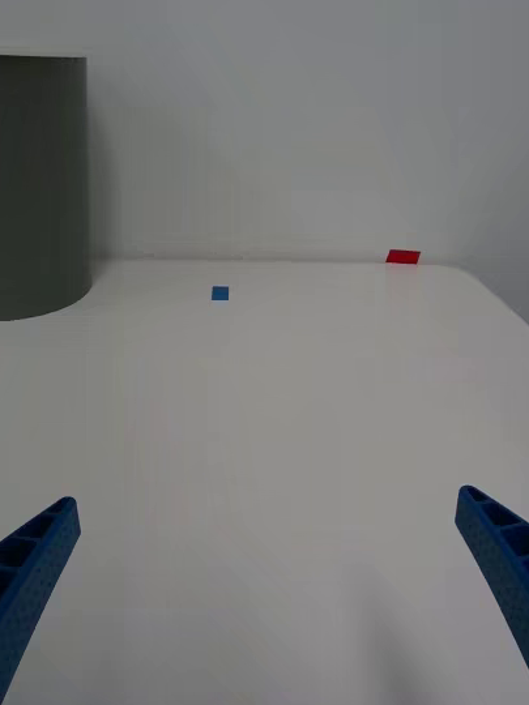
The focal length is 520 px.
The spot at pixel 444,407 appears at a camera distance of 41.2 cm.
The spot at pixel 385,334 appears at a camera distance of 51.8 cm.
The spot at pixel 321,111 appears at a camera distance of 59.5 cm.
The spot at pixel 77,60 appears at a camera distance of 44.2 cm.
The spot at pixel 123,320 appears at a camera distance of 51.1 cm.
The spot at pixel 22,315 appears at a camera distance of 50.2 cm.
